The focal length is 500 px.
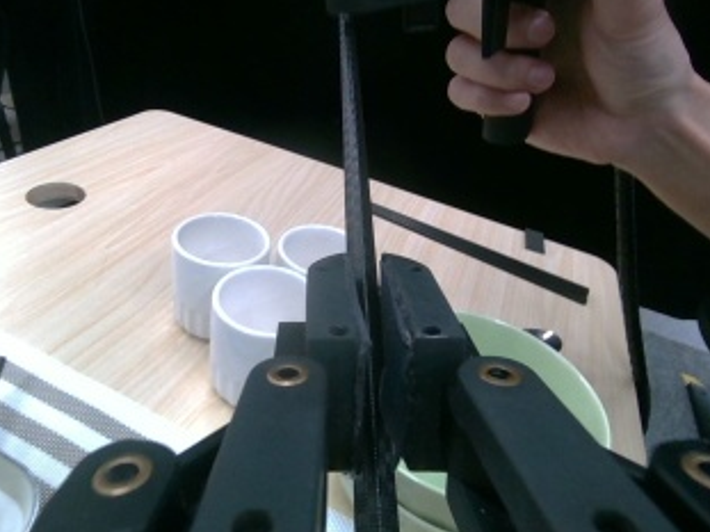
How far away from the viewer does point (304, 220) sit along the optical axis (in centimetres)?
49.3

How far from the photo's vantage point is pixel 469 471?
0.238ft

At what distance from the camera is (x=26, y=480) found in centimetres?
21.9

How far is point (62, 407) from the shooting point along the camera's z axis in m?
0.269

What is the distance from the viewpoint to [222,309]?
0.922 feet

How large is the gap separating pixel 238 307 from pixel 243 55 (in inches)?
44.55

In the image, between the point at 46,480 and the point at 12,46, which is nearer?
the point at 46,480

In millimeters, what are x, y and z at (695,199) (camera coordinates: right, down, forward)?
(177, -35, 270)

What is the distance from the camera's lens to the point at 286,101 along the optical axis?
1.267 metres

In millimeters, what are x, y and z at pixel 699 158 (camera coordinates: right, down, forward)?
(169, -53, 255)

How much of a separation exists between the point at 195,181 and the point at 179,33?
993mm

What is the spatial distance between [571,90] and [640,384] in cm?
25.7

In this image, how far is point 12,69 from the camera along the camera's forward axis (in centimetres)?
122.6

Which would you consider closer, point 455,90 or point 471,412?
point 471,412

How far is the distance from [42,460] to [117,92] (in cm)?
146.0

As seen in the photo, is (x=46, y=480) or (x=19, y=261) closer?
(x=46, y=480)

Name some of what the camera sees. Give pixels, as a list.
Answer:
- chopstick [357,163]

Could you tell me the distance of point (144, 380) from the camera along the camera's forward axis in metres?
0.297
